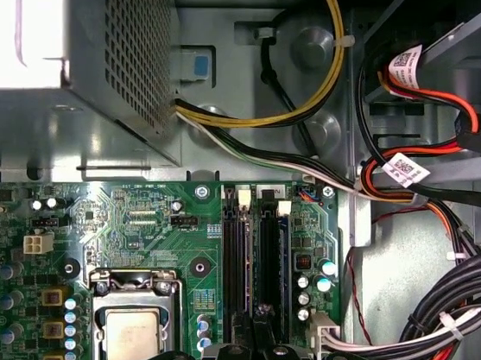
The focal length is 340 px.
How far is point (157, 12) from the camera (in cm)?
13.7
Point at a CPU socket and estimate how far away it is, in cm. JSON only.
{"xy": [138, 325], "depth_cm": 18.9}
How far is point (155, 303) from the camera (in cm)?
19.1
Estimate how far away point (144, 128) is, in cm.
11.3
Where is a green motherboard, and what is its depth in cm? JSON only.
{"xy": [77, 274], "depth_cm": 19.4}
